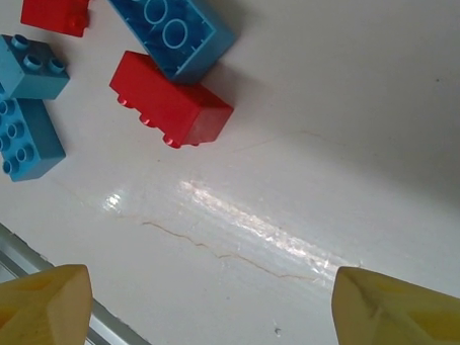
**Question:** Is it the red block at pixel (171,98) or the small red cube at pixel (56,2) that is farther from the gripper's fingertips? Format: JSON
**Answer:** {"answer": "small red cube"}

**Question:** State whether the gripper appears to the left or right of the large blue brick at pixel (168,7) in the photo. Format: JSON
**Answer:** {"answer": "right"}

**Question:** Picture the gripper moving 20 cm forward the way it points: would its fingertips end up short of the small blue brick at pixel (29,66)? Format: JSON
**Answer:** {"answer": false}

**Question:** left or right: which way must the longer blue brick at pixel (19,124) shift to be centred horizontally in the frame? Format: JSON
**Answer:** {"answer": "right"}

